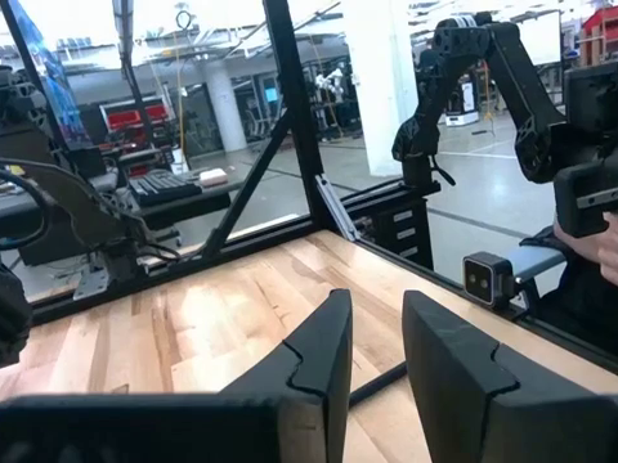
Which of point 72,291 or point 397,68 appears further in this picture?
point 397,68

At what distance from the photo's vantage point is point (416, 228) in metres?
0.788

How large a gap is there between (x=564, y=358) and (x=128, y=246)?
2.016 feet

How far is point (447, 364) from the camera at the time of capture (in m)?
0.070

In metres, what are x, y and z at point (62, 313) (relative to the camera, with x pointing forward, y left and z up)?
(0.625, 0.355, -0.119)

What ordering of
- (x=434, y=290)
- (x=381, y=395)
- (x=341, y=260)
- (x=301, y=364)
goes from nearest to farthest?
(x=301, y=364), (x=381, y=395), (x=434, y=290), (x=341, y=260)

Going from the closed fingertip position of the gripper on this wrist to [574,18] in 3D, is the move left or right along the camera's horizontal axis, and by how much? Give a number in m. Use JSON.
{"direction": "right", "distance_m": 2.320}

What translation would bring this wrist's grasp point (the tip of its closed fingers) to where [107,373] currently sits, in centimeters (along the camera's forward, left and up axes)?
(35.7, 23.6, -13.5)

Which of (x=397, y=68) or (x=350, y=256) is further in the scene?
(x=397, y=68)

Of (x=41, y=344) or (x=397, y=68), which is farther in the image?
(x=397, y=68)

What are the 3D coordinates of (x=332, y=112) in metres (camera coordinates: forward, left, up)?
(4.168, -0.247, 1.186)

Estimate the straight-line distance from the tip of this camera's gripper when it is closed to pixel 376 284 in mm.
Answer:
404

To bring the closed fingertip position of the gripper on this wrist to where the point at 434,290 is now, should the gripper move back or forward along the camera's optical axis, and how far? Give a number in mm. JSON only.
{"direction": "forward", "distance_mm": 345}

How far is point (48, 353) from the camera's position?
537 millimetres

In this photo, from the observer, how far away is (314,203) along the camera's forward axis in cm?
75.4

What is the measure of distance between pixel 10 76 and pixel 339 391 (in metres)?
0.509

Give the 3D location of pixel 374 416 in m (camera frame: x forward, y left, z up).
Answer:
(0.315, -0.050, -0.142)

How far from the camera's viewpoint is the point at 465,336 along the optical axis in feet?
0.246

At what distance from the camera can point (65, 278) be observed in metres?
0.719

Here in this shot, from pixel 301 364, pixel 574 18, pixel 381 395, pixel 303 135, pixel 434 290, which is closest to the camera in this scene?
pixel 301 364

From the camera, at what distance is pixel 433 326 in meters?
0.080

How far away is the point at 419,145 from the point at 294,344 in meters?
0.782

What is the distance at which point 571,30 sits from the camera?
3.503 metres

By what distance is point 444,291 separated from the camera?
1.466ft

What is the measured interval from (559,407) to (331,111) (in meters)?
4.301

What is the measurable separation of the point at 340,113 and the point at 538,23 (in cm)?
194.8

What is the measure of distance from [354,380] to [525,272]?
0.209m
